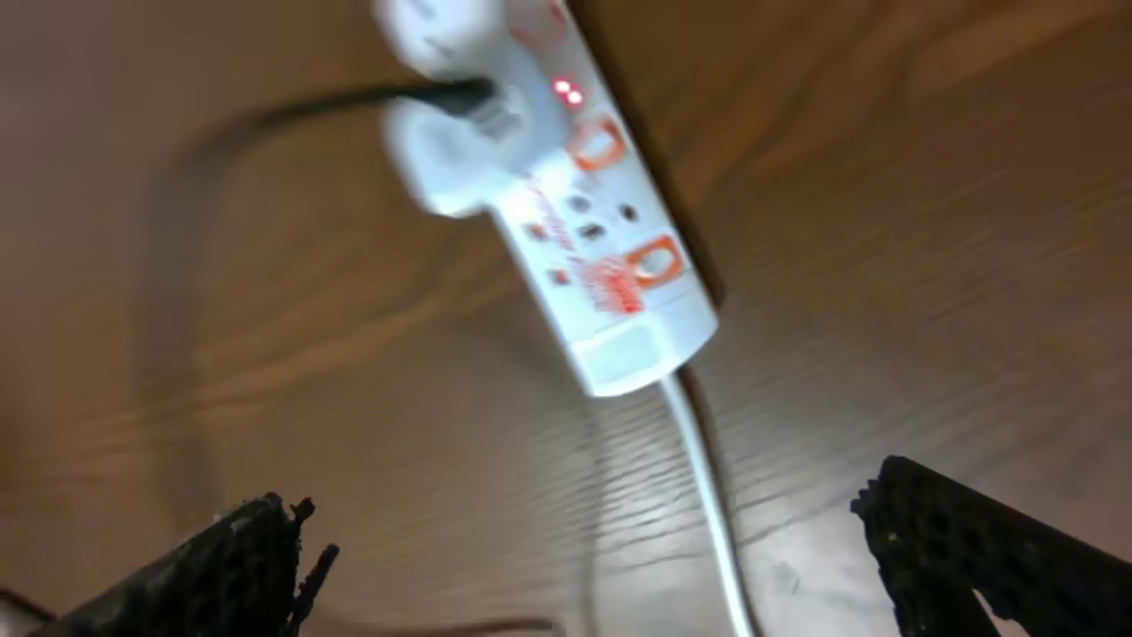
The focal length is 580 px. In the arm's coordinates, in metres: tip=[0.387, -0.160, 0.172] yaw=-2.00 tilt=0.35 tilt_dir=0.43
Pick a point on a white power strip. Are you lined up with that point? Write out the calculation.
White power strip: at (536, 160)
Where the gripper would land: (664, 321)
Offset right in the picture ≈ -0.048 m
Offset up in the picture ≈ 0.067 m
Picture right, in the arm's axes = (cos(yaw), sin(yaw)) = (cos(-2.00), sin(-2.00)) = (-0.416, -0.909)
Picture up, in the arm's axes = (-sin(yaw), cos(yaw)) = (0.909, -0.416)
Move = offset right × picture right + offset up × picture up = -0.048 × (-0.416, -0.909) + 0.067 × (0.909, -0.416) = (0.081, 0.016) m
New position = tip + move = (0.387, -0.160) + (0.081, 0.016) = (0.468, -0.144) m
Distance to move = √(0.081² + 0.016²) = 0.083 m
Lined up (within 0.02 m)? 0.083 ≥ 0.02, so no
